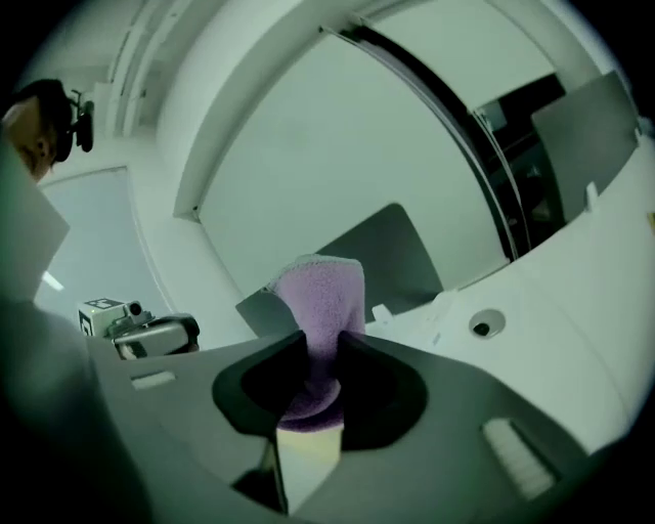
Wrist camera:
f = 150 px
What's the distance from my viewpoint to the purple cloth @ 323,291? About 10.0 cm from the camera.
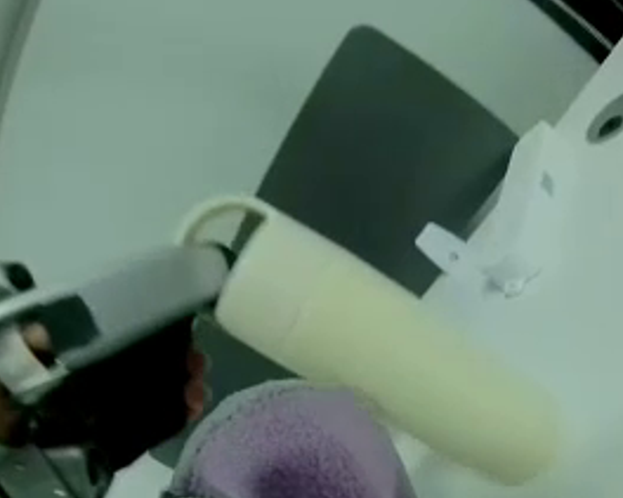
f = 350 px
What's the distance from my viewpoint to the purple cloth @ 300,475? About 8.2 cm from the camera.
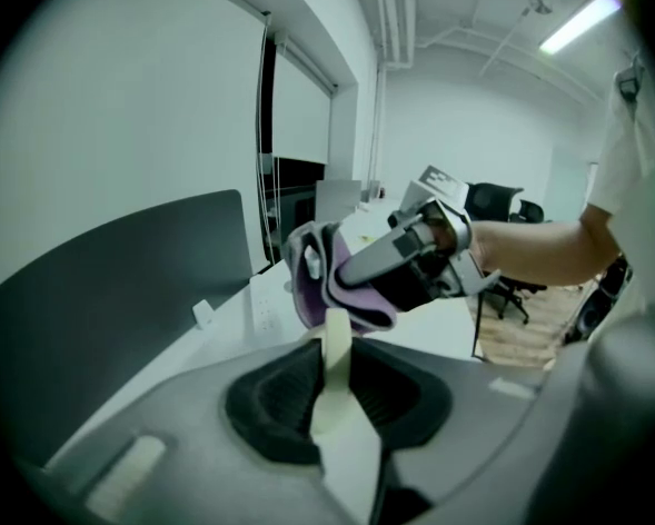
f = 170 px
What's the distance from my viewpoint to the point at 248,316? About 34.5 cm from the camera.
